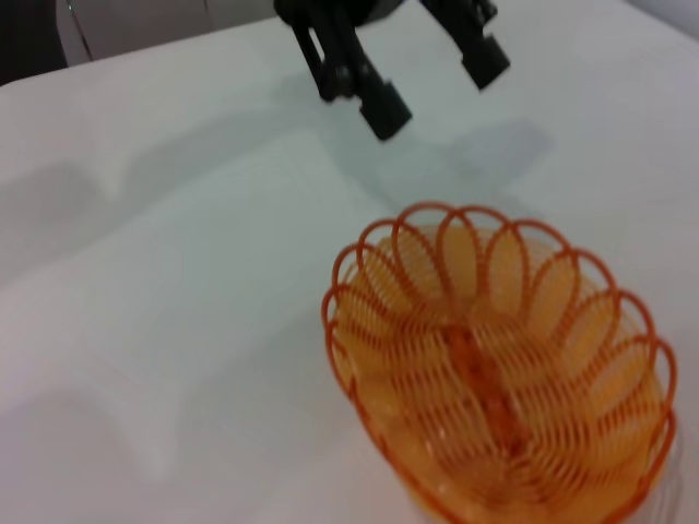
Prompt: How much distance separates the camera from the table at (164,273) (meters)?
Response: 0.431 m.

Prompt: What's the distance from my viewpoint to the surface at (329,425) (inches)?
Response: 13.3 in.

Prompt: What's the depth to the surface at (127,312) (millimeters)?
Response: 407 mm.

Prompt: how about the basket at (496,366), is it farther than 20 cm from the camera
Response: Yes.

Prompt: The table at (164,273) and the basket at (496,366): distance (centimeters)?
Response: 22.3 cm.

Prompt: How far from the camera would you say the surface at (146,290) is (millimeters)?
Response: 420 mm.

